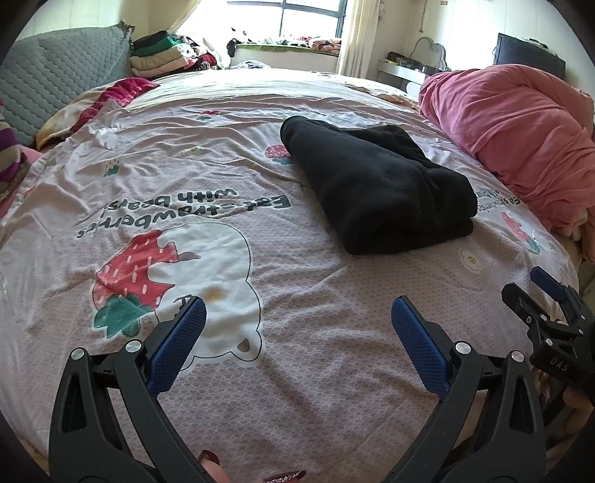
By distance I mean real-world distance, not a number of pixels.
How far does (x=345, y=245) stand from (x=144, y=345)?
16.5 cm

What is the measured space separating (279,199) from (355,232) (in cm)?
11.2

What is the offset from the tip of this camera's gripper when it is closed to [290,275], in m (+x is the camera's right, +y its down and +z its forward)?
(-0.005, -0.005, 0.048)

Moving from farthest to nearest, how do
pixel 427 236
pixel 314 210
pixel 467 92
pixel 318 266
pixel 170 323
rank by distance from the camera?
pixel 467 92
pixel 314 210
pixel 427 236
pixel 318 266
pixel 170 323

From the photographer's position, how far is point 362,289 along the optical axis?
17.5cm

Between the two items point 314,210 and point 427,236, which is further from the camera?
point 314,210

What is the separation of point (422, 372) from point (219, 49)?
2.70m

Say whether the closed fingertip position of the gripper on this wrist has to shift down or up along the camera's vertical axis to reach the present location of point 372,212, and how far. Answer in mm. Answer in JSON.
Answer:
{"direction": "up", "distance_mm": 54}

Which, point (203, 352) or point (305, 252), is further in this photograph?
point (305, 252)

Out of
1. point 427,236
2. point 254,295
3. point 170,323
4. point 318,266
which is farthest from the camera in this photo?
point 427,236

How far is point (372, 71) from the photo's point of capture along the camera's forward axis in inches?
93.41

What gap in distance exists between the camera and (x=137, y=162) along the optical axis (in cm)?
28.9

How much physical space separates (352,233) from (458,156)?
1.687ft

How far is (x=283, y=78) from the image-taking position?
3.171 ft

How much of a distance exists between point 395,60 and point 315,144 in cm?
323.6

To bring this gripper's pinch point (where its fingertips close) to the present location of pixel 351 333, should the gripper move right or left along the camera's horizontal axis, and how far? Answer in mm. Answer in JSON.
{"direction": "right", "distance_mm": 38}

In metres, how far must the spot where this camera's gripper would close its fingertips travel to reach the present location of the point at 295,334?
0.03

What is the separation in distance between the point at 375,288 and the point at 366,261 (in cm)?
2.8

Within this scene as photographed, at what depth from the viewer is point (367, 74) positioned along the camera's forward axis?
236.9 cm

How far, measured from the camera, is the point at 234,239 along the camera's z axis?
0.20 m

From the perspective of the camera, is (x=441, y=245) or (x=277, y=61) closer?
(x=441, y=245)

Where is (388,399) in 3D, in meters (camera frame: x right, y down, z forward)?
(0.060, 0.106, 0.113)

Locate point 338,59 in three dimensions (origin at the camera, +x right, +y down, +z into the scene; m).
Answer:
(0.517, -2.217, 2.189)

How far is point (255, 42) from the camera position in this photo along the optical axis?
6.499 ft

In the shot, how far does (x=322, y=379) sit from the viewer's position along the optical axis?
12.3 centimetres

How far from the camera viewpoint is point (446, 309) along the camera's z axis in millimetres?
163

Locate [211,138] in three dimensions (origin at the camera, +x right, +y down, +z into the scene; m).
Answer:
(-0.152, -0.176, 0.364)
